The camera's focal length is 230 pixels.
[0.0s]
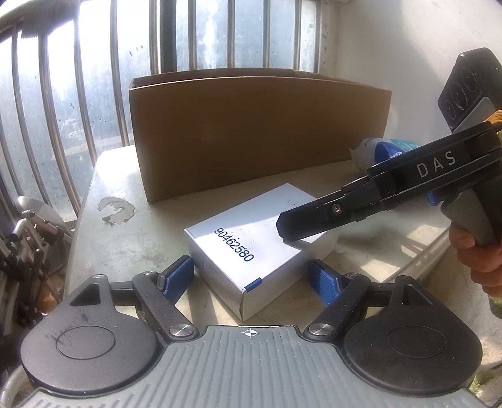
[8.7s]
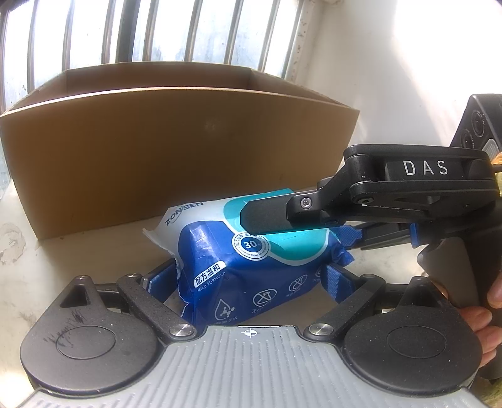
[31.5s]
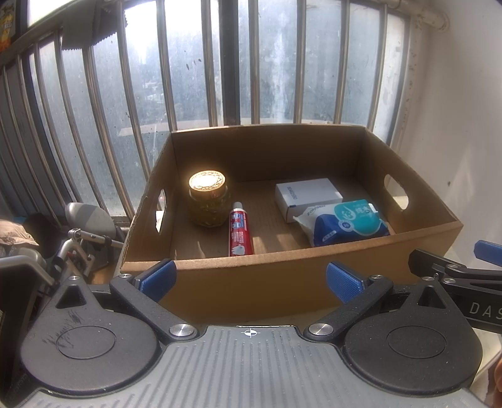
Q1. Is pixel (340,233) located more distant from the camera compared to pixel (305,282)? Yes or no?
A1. yes

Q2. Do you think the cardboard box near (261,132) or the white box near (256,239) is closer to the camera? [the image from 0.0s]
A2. the white box

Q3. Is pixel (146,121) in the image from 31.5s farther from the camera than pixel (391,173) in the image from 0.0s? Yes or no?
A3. yes

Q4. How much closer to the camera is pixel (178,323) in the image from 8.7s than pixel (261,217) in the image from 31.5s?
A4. 30.2 centimeters

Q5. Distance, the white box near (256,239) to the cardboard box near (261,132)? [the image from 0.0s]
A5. 13.6 centimeters

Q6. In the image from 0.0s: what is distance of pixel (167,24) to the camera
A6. 53.5 centimeters

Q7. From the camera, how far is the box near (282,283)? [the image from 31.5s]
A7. 19.2 centimeters

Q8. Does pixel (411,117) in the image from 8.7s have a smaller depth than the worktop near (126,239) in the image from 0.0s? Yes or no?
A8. no

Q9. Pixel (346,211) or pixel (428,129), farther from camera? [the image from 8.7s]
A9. pixel (428,129)

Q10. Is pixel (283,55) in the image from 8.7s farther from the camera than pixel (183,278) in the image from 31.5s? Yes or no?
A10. yes

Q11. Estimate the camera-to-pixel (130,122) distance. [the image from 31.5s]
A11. 59.6 centimeters

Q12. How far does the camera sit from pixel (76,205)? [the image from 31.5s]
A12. 57.8 centimeters

